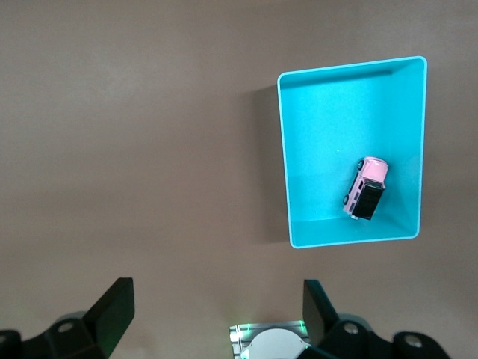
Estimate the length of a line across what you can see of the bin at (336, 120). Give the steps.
Actual span ≈ 26.0 cm
Edge pixels: (283, 158), (423, 147)
Apparent span = √((423 − 283)² + (158 − 147)²) = 140 px
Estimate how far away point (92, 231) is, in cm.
69.3
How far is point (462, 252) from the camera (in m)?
0.656
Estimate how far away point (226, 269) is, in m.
0.699
